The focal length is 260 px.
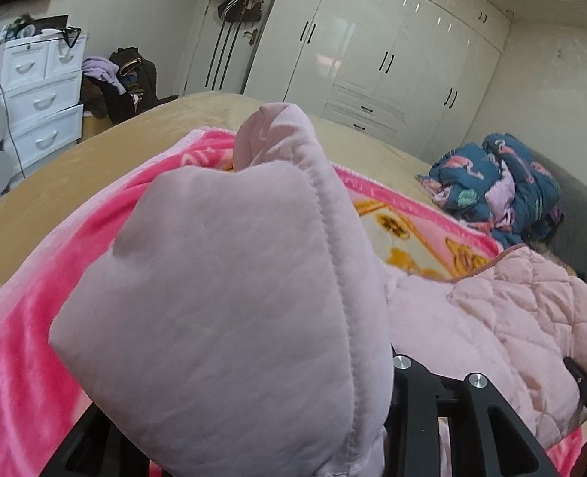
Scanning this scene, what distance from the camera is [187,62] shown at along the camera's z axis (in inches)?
99.04

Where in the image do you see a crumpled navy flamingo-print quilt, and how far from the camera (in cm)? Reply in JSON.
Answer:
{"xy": [502, 182], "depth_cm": 90.7}

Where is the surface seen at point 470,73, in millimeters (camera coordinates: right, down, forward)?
(1887, -1812, 1960)

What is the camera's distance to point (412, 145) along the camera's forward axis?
8.348ft

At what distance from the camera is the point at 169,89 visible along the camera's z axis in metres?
2.614

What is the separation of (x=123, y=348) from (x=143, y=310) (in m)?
0.011

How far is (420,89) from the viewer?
217.0cm

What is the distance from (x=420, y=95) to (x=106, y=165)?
2.782 m

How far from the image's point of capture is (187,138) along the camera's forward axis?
599 mm

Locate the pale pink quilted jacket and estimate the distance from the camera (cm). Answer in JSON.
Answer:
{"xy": [230, 319], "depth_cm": 5.6}

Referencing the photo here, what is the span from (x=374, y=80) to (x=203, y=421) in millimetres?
2776

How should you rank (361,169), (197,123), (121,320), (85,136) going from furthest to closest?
(85,136) > (361,169) > (197,123) > (121,320)

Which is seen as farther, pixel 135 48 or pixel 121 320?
pixel 135 48

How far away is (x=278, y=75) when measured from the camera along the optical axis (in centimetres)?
219.2

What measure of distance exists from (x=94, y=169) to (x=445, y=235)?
0.879 meters

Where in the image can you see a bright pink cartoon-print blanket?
(24, 319)

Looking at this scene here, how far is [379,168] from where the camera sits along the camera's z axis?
1.042 metres

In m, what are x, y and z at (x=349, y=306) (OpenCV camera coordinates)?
(0.013, 0.016, 0.061)

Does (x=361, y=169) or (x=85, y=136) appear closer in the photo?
(x=361, y=169)

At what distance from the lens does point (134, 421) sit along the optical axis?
0.146ft
